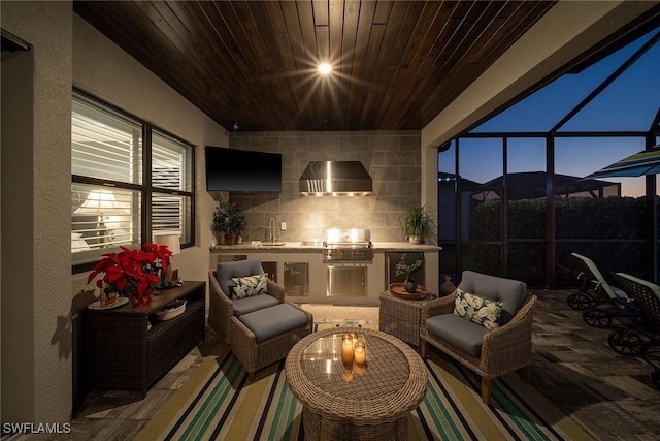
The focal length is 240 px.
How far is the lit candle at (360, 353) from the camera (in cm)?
160.7
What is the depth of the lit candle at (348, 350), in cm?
163.9
